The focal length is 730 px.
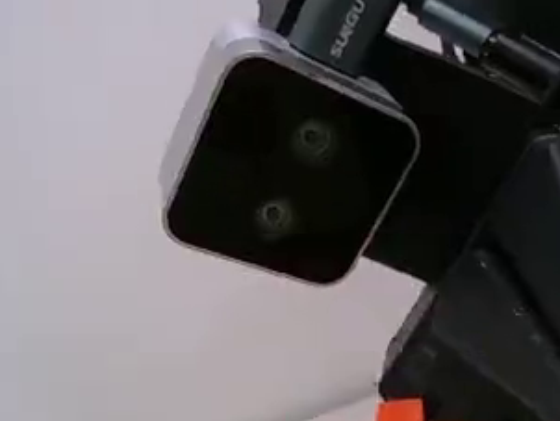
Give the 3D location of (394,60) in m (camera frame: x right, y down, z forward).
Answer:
(0.024, -0.031, 0.153)

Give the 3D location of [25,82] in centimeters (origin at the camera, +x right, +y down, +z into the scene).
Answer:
(-26.0, -13.0, 83.8)

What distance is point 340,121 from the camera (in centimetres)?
14.3

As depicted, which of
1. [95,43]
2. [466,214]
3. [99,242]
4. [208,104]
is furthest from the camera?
[99,242]

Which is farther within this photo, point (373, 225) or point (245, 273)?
point (245, 273)

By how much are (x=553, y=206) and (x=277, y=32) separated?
0.220 ft

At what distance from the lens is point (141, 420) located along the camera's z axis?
95.7 centimetres

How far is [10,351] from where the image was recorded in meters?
0.845

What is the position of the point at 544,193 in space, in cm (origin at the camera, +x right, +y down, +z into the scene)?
(4.7, -0.3, 12.6)

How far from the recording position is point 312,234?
15.1 centimetres

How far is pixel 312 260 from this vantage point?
6.02 inches

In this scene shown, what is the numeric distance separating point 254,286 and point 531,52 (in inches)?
29.83

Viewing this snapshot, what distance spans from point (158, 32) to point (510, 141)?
714mm

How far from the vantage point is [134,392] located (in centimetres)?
94.6

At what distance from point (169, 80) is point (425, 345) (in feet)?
2.380

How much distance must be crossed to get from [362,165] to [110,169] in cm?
74.9

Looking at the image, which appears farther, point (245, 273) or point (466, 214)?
point (245, 273)

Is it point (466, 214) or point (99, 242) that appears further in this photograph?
point (99, 242)

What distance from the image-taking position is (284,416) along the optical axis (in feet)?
3.178

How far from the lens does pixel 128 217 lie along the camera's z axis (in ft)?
2.897

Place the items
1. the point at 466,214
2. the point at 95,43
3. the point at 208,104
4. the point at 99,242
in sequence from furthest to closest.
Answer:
the point at 99,242 → the point at 95,43 → the point at 466,214 → the point at 208,104

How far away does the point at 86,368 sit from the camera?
0.931 m

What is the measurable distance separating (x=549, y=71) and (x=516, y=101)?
1.9cm
